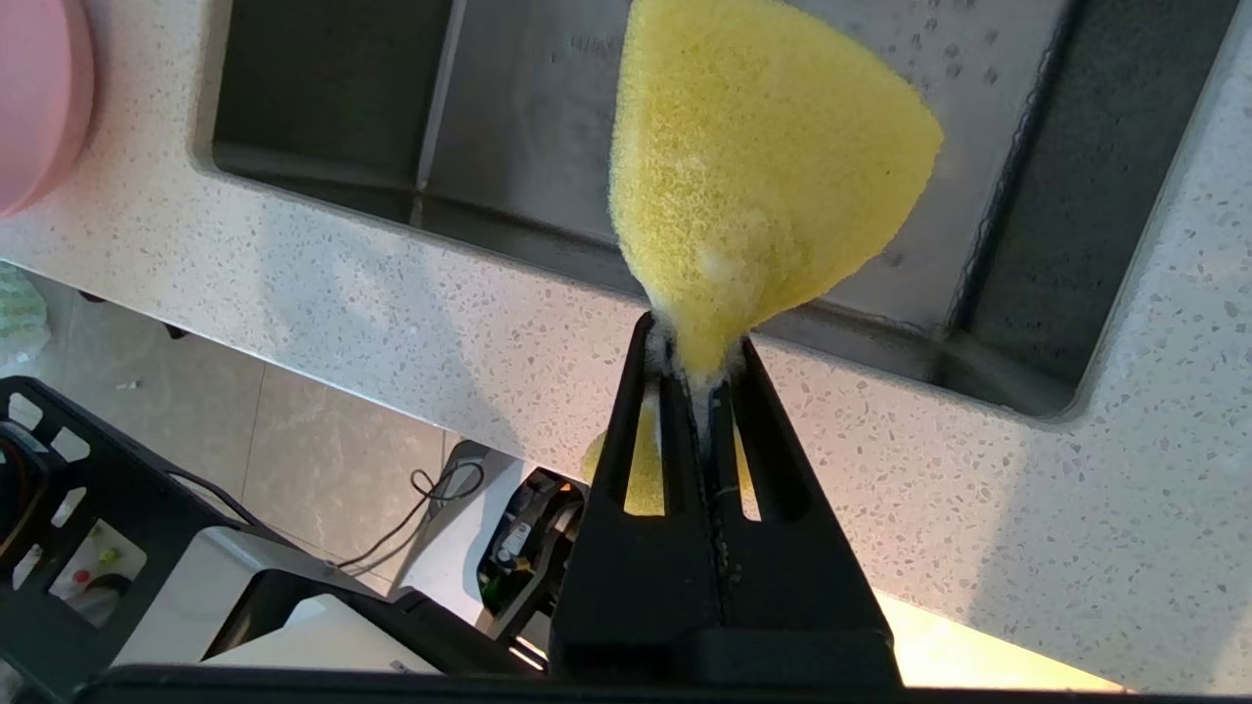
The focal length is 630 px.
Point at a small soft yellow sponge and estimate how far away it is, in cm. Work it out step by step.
Location: (780, 138)
Endpoints: (617, 232), (861, 47)
Span in pixels = sqrt((861 - 617)**2 + (232 - 47)**2) = 306 px
Actual span ~ 4.8 cm
Depth = focal length * actual span / span in pixels = 630 * 4.8 / 306 = 9.9 cm
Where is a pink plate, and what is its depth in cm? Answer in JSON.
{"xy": [45, 40], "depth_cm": 39.1}
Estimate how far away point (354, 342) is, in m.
0.368
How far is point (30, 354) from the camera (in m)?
1.687
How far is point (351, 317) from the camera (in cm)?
36.7
